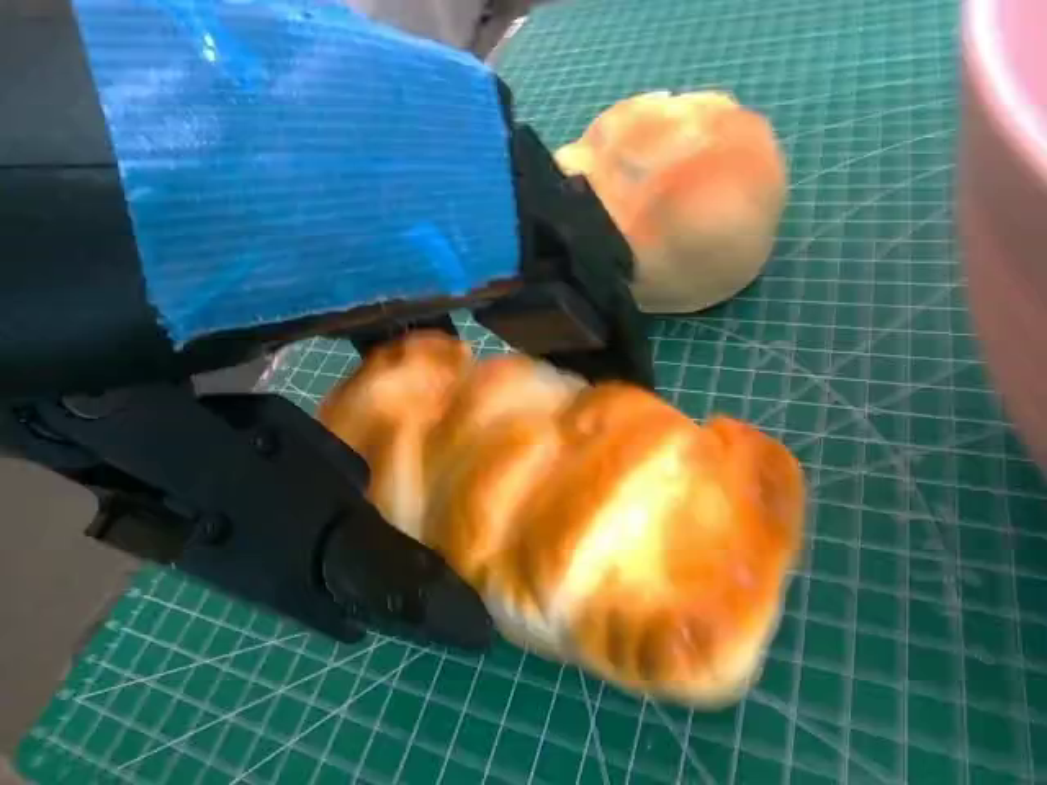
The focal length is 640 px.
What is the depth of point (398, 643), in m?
0.160
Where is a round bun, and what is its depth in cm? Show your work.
Position in the image: (678, 197)
Endpoints: (635, 95), (745, 287)
Size in the image = √((745 - 635)² + (287 - 95)²) = 221 px
Real size ≈ 6.7 cm
Distance from the camera = focal length × real size / size in the image = 640 × 6.7 / 221 = 19.4 cm
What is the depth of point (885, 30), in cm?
27.6
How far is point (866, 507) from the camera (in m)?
0.151
